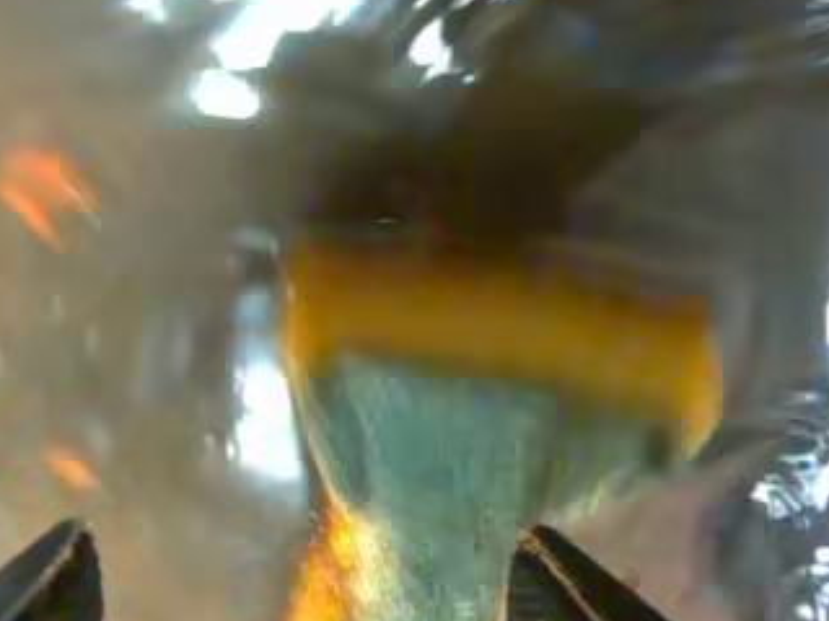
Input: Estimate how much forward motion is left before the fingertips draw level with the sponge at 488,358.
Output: Around 18 mm
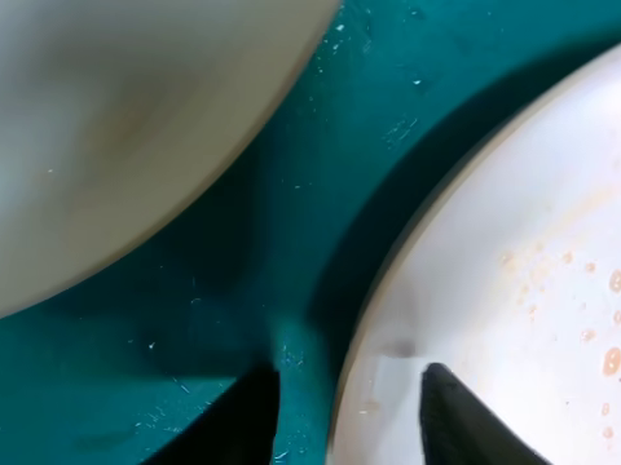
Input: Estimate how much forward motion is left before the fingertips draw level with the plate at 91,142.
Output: Around 6 mm
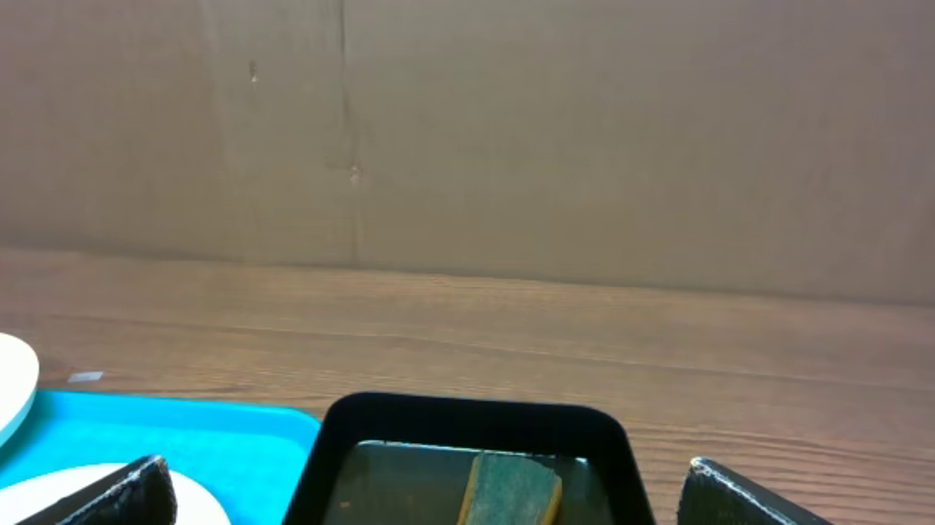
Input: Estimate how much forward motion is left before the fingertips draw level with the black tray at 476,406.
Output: Around 213 mm
